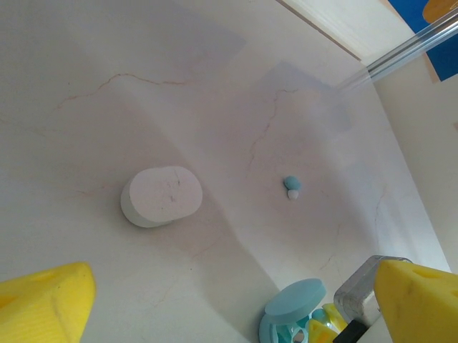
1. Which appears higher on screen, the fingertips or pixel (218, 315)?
the fingertips
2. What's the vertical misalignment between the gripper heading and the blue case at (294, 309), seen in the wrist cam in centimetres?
down: 11.0
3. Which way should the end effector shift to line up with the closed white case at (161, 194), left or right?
left
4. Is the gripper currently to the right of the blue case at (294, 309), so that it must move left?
no
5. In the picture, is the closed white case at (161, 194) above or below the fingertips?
above
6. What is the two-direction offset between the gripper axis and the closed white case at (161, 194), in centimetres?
left: 4.9 and down: 2.7
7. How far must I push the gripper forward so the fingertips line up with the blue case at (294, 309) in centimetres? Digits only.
7.4
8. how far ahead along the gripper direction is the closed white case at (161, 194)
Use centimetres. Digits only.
9.9
